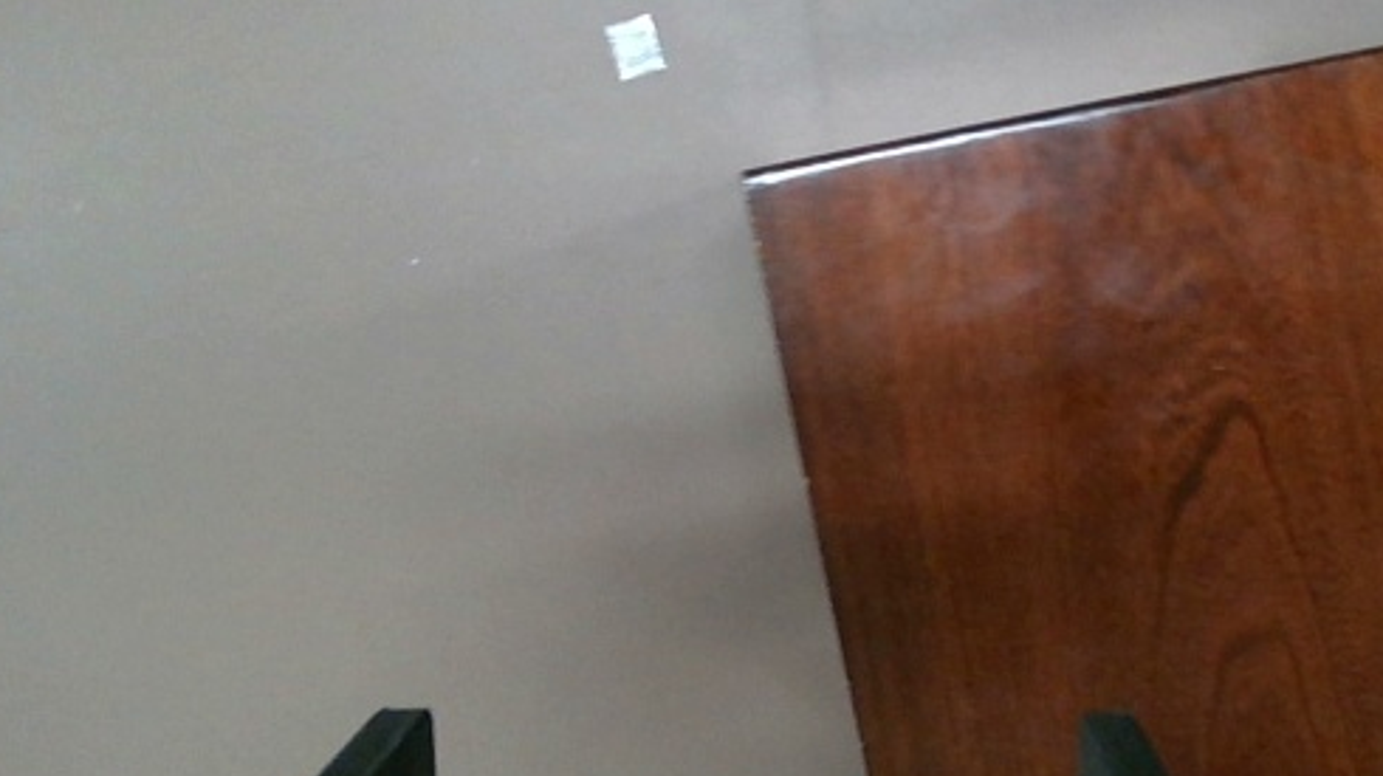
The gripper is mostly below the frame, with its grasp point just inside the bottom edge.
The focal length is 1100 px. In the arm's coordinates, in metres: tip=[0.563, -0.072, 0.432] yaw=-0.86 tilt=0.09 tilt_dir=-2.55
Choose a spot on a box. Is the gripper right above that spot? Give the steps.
Box: at (1158, 512)
Going straight down, the gripper lands at: (805, 390)
Offset right in the image ~ 0.126 m
Offset up in the image ~ -0.048 m
Image right, in the arm's axes = (cos(yaw), sin(yaw)) = (cos(-0.86), sin(-0.86)) = (0.652, -0.758)
Image up, in the arm's axes = (-sin(yaw), cos(yaw)) = (0.758, 0.652)
Move = offset right * image right + offset up * image up = 0.126 * (0.652, -0.758) + (-0.048) * (0.758, 0.652) = (0.046, -0.127) m
Target = tip + move = (0.563, -0.072) + (0.046, -0.127) = (0.609, -0.199) m
Distance to move = sqrt(0.046**2 + (-0.127)**2) = 0.135 m
Lined up (within 0.02 m)? 0.135 >= 0.02, so no
